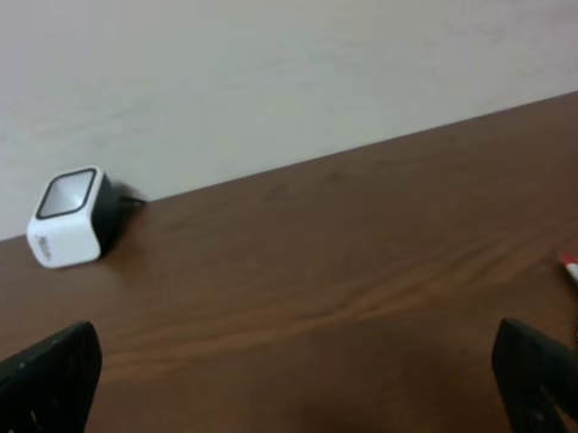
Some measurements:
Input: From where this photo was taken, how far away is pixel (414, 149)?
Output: roughly 0.573 meters
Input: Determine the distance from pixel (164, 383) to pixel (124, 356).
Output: roughly 0.059 meters
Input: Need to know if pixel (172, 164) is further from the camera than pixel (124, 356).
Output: yes
